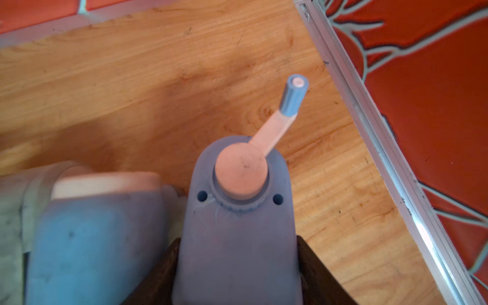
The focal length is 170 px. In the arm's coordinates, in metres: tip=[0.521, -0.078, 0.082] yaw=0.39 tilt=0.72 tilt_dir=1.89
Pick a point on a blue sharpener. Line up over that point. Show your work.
Blue sharpener: at (238, 224)
Spot straight below the gripper: (235, 226)
Error right in the image ≈ -0.002 m
Error up in the image ≈ 0.013 m
Image right, in the arm's axes = (cos(yaw), sin(yaw)) = (cos(0.39), sin(0.39)) = (0.925, 0.380)
Image up, in the arm's axes = (-sin(yaw), cos(yaw)) = (-0.380, 0.925)
Move = error right · image right + error up · image up = -0.002 · (0.925, 0.380) + 0.013 · (-0.380, 0.925) = (-0.007, 0.011) m
Goal = tip + move = (0.521, -0.078) + (-0.007, 0.011) = (0.514, -0.067) m
Distance to move = √((-0.007)² + 0.011²) = 0.013 m
Already lined up (within 0.02 m)? 0.013 < 0.02, so yes
